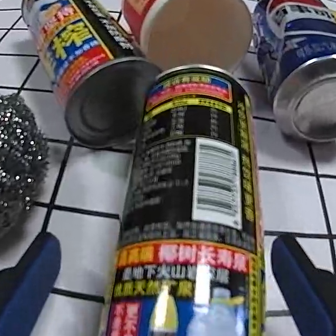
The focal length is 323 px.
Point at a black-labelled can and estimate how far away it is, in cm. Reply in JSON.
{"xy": [191, 240], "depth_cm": 8.5}
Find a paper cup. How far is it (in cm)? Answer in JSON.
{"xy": [188, 24], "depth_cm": 17.2}
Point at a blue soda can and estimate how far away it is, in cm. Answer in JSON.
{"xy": [314, 67], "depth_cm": 14.4}
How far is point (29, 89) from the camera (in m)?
0.194
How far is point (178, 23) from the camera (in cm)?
17.0
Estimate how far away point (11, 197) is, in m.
0.109
